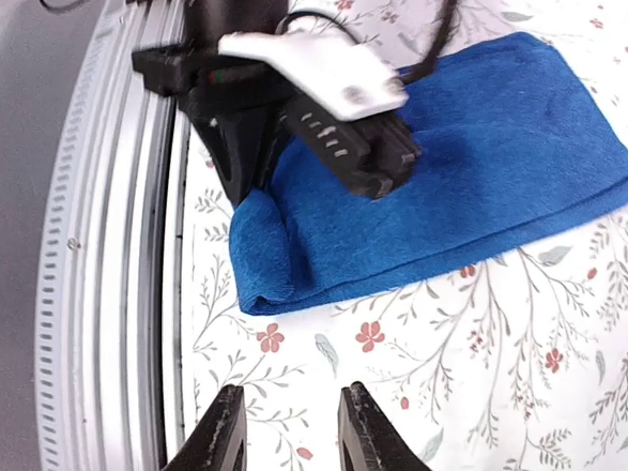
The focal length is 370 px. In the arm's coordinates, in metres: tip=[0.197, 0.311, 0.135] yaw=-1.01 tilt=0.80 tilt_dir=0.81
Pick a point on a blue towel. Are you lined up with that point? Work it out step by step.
Blue towel: at (524, 161)
Spot straight below the gripper: (342, 361)
Offset right in the picture ≈ 0.134 m
Offset up in the picture ≈ 0.115 m
Picture right, in the arm's axes = (cos(yaw), sin(yaw)) = (cos(-1.01), sin(-1.01)) = (0.532, -0.847)
Picture up, in the arm's axes = (-sin(yaw), cos(yaw)) = (0.847, 0.532)
Move = offset right · picture right + offset up · picture up = 0.134 · (0.532, -0.847) + 0.115 · (0.847, 0.532) = (0.169, -0.052) m
Target = tip + move = (0.197, 0.311) + (0.169, -0.052) = (0.366, 0.259) m
Length of the move = √(0.169² + (-0.052)²) = 0.177 m
Lined up (within 0.02 m)? 0.177 ≥ 0.02, so no
